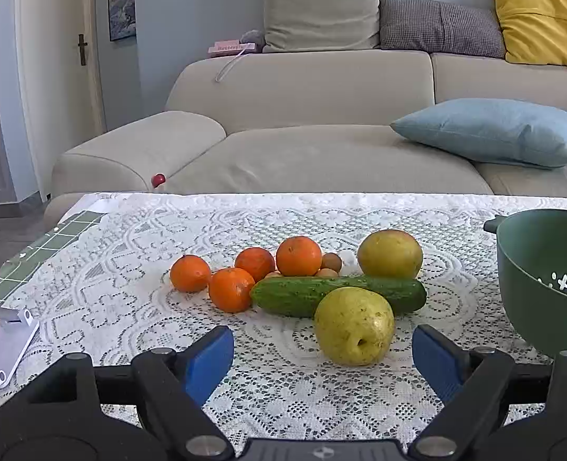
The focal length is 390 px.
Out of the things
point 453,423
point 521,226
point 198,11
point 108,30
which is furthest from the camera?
point 108,30

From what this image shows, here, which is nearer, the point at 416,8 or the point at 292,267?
the point at 292,267

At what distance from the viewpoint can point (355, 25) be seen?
1.299 m

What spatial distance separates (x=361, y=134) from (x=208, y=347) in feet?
3.226

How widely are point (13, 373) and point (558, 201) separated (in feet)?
2.732

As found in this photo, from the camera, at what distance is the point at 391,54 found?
1280 mm

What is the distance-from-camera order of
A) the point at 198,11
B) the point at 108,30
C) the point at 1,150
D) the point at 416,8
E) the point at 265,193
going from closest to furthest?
the point at 265,193 < the point at 416,8 < the point at 198,11 < the point at 1,150 < the point at 108,30

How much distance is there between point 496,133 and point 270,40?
966 mm

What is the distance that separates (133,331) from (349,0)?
4.490 ft

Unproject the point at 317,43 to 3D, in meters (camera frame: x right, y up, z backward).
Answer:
(0.115, 0.692, -1.332)

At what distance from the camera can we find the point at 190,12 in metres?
1.464

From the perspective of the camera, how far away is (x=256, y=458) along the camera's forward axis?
0.188ft

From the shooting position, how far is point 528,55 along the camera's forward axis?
1.150 meters

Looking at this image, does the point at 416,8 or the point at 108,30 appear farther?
the point at 108,30

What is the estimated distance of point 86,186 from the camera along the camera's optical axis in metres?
0.871

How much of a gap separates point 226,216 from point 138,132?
601 millimetres

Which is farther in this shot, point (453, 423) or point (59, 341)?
point (59, 341)

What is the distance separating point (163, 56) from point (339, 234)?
1.435m

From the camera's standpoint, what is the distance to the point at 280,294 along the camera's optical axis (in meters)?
0.353

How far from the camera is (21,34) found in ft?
6.015

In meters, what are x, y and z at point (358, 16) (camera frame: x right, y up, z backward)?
(0.264, 0.801, -1.288)

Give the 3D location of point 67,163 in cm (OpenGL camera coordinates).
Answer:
(-55.0, 16.9, -87.5)

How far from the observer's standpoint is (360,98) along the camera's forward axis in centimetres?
128.7
